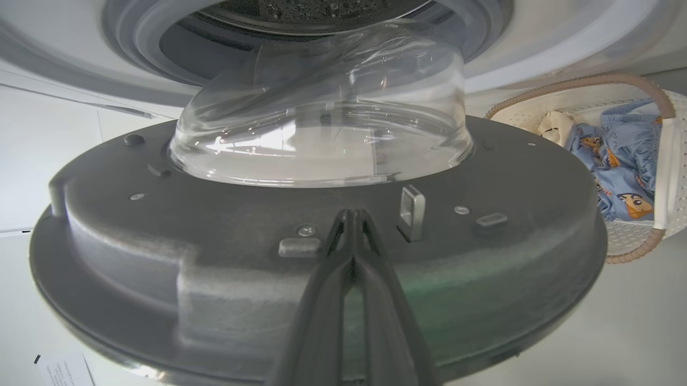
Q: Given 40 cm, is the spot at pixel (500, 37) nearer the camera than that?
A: Yes.
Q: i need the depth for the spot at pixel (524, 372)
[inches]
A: It's roughly 21.0 in from the lens.
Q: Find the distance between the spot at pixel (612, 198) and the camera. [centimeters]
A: Close to 32.2 cm.
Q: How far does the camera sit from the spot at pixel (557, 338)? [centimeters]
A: 47.5 cm or so.
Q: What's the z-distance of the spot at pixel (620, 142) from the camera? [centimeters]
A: Its depth is about 32.6 cm.
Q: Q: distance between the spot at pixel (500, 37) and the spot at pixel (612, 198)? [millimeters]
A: Roughly 283 mm.
